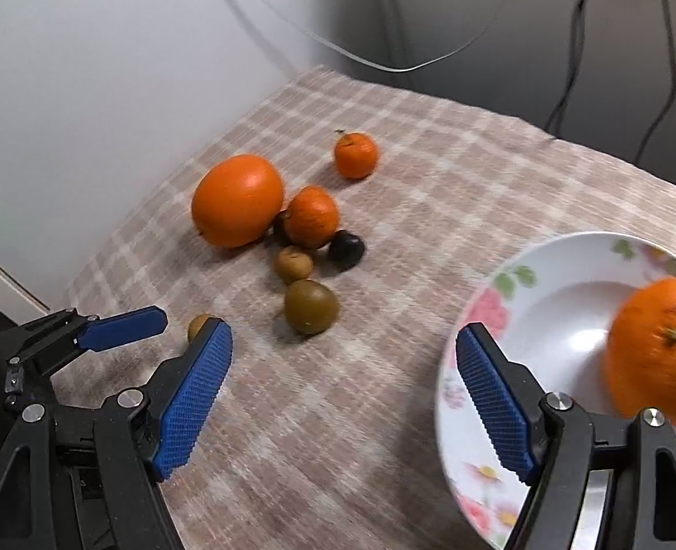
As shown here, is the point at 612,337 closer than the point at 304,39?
Yes

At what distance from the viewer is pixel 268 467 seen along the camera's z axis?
199 mm

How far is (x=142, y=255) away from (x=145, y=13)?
26.3 centimetres

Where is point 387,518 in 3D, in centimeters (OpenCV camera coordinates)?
(2.5, 13.2, 16.2)

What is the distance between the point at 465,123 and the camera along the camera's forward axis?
0.315m

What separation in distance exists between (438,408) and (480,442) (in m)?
0.029

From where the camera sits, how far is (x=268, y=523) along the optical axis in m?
0.177

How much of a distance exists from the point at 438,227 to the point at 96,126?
1.126 feet

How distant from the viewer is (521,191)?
0.826 ft

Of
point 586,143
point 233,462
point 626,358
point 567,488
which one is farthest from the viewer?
point 586,143

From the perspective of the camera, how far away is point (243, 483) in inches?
7.74

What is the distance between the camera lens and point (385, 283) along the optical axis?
0.825ft

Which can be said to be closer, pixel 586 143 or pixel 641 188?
pixel 641 188

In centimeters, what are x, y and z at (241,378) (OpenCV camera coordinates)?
(-6.7, 7.4, 24.2)

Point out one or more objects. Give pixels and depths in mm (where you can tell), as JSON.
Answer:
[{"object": "flowered plate", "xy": [534, 272], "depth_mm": 183}, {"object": "orange", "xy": [670, 346]}]

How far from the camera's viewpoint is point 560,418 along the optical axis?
67mm

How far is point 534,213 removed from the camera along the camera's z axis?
23.8cm

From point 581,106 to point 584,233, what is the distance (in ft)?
0.908
